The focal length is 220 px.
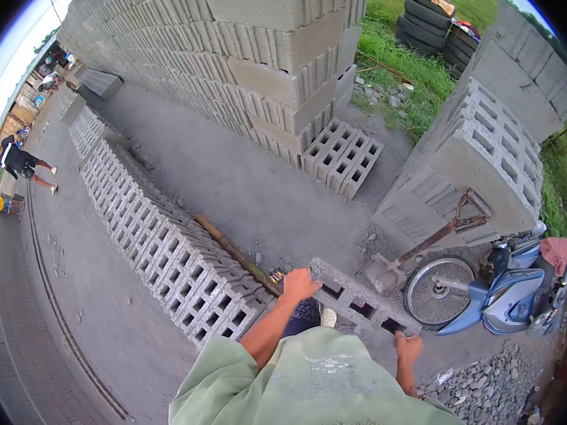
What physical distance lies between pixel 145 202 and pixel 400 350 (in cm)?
140.8

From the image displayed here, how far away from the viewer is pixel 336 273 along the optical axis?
1.889 ft

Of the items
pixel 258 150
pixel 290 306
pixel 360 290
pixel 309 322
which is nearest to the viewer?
pixel 290 306

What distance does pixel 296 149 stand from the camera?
1.234 m

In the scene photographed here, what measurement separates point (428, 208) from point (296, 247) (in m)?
0.844

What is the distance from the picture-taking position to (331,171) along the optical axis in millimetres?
1265

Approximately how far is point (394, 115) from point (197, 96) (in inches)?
61.85

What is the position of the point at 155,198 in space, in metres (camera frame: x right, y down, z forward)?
(-0.880, -0.108, 1.320)

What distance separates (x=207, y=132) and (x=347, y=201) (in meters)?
1.309

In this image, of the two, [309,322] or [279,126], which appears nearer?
[309,322]

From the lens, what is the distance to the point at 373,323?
51.8 centimetres

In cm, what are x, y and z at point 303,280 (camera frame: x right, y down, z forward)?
(5.4, 17.8, 54.9)

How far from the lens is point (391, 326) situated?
0.583m

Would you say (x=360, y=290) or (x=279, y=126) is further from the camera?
(x=279, y=126)

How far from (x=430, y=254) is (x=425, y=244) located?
68.7 cm

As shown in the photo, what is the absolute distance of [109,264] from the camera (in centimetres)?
153.8

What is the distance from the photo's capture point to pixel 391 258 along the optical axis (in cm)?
125.2

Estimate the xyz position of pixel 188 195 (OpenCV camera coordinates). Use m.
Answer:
(-0.748, -0.143, 1.607)

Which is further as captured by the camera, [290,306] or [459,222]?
[459,222]

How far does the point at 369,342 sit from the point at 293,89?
57.57 inches

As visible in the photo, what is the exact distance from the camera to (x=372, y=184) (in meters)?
1.412

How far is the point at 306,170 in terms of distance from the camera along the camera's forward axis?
1459mm

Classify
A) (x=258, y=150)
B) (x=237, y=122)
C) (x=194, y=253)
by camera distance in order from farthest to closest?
(x=258, y=150) → (x=237, y=122) → (x=194, y=253)
